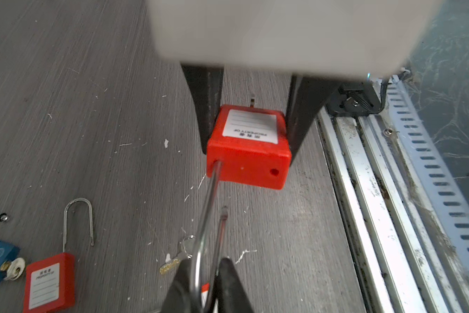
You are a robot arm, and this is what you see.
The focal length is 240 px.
Width-wise, the red block-shaped padlock at (248, 142) comes in at 1.5 inches.
The camera sees the red block-shaped padlock at (248, 142) at a depth of 4.4 inches.
